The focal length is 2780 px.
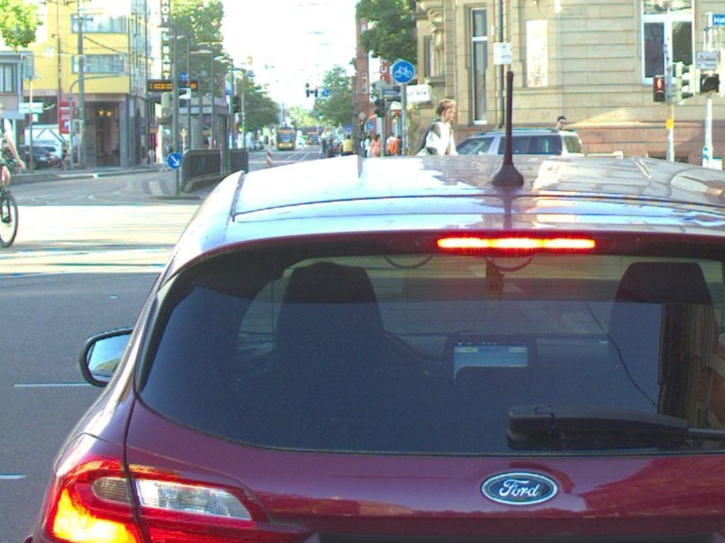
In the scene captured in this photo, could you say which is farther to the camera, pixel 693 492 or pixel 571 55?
pixel 571 55

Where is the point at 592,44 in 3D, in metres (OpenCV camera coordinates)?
(5.19, -5.10, 62.50)

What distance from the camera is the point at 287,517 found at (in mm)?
4178

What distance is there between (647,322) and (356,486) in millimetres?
514

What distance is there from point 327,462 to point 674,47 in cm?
6458

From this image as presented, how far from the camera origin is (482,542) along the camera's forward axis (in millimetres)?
4131

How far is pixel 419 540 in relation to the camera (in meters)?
4.15

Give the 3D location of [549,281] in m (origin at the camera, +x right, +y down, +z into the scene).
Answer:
(0.30, 0.02, 4.48)

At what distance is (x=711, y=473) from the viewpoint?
167 inches

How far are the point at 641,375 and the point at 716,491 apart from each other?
21cm

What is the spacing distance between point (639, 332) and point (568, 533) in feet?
1.05

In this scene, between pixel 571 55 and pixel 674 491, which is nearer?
pixel 674 491

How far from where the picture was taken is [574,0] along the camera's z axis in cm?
6253

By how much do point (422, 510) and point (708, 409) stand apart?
520 millimetres

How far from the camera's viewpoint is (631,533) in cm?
416

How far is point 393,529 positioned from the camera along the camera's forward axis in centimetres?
413

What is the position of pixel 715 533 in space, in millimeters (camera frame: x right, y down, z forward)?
(533, 395, 4187)

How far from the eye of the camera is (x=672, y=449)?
4.19 metres

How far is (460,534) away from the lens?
4.17 m

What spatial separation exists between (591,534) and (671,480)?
151mm
